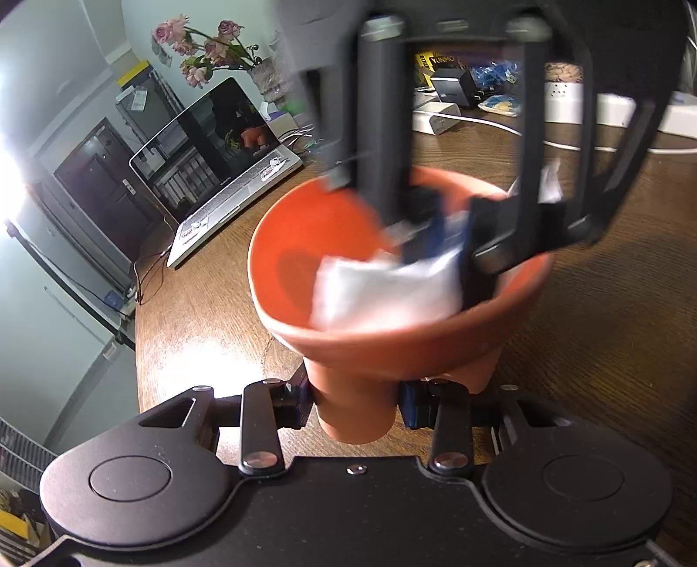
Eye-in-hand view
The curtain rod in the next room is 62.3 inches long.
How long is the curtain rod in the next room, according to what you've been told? The curtain rod is 62.3 inches long.
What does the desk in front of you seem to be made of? It seems to be made of wood.
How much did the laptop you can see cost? I can't tell what the laptop cost from this photo.
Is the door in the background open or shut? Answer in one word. Shut
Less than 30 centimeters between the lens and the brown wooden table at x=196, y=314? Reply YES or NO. NO
